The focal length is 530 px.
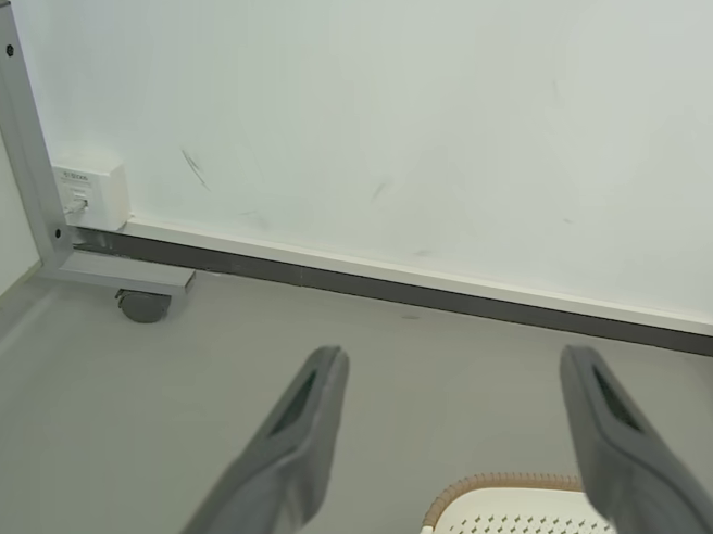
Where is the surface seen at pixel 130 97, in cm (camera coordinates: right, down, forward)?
(-29.3, -22.2, 77.3)

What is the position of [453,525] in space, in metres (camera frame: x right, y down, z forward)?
(0.085, 0.230, 0.443)

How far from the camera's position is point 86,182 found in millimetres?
801

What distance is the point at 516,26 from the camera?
635mm

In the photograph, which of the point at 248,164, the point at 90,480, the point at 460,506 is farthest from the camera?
the point at 248,164

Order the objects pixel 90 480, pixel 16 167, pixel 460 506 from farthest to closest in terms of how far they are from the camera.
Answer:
pixel 16 167
pixel 90 480
pixel 460 506

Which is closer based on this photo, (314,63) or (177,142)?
(314,63)

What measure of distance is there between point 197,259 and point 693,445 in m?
0.794

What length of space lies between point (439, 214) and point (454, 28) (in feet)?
0.807

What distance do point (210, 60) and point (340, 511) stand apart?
0.573 m

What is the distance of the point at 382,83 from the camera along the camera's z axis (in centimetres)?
70.2

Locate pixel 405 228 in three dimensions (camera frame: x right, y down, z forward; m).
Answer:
(0.077, -0.057, 0.807)

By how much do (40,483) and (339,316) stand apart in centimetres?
42.6

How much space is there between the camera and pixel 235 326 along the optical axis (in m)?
0.799

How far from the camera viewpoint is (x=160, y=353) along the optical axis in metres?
0.743

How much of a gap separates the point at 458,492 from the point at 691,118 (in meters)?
0.563

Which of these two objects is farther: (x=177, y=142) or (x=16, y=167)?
(x=177, y=142)

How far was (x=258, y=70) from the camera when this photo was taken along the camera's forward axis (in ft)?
2.370

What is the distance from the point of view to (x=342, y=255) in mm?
850

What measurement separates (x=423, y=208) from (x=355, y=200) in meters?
0.099

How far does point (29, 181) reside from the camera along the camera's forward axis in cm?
69.4

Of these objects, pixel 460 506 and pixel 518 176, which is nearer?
pixel 460 506

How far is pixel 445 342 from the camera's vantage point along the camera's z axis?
2.649 feet
